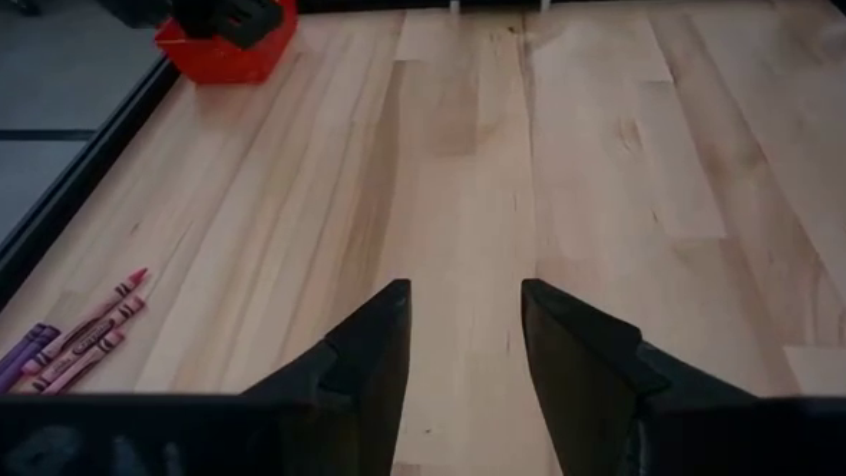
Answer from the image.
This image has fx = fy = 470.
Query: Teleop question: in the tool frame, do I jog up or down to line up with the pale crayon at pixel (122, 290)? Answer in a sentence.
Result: In the gripper frame, pointing straight at the pale crayon at pixel (122, 290) requires the gripper to move down.
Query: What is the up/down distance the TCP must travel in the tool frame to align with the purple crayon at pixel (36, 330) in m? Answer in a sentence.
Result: In the gripper frame, the vertical correction needed to align with the purple crayon at pixel (36, 330) is 0.122 m down.
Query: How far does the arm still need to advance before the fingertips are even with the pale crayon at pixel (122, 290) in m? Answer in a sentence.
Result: The pale crayon at pixel (122, 290) lies ahead of the gripper tips, along the gripper axis, by 0.200 m.
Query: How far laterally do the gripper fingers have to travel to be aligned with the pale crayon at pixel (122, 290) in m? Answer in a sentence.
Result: The side offset from the fingertips to the pale crayon at pixel (122, 290) works out to 0.237 m to the left.
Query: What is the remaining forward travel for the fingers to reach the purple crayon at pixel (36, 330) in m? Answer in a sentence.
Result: The approach-axis offset between the TCP and the purple crayon at pixel (36, 330) is 0.173 m.
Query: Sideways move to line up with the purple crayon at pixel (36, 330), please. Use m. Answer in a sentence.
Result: The TCP must translate sideways to align with the purple crayon at pixel (36, 330), by 0.284 m to the left.
